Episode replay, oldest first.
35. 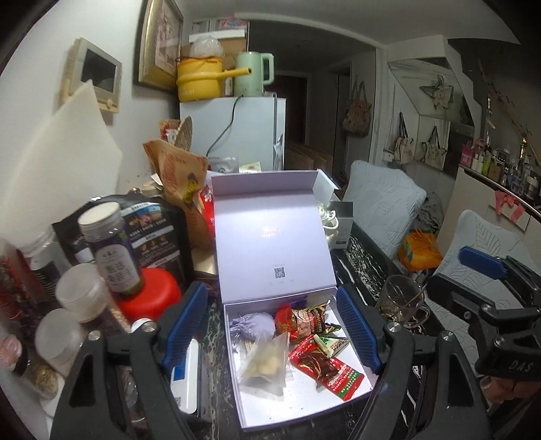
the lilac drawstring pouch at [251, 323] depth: 32.3 cm
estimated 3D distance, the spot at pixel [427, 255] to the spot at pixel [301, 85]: 352.0 cm
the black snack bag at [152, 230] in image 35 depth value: 30.4 cm
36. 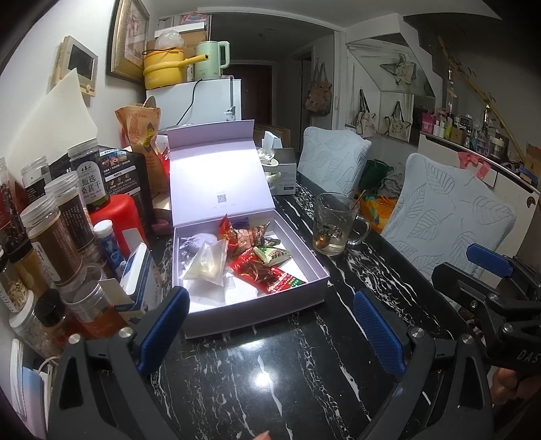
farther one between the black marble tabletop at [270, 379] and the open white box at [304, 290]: the open white box
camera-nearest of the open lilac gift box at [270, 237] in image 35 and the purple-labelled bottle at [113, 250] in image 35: the purple-labelled bottle
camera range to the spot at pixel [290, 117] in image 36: 317.9 cm
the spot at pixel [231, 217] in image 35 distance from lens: 41.4 cm
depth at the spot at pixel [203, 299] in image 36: 31.2 cm
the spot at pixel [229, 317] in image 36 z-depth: 25.6 cm
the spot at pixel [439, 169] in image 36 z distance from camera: 50.4 cm
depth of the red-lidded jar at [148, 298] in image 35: 23.0 cm
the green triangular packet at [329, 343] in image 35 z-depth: 30.3 cm
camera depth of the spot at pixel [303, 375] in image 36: 21.2 cm
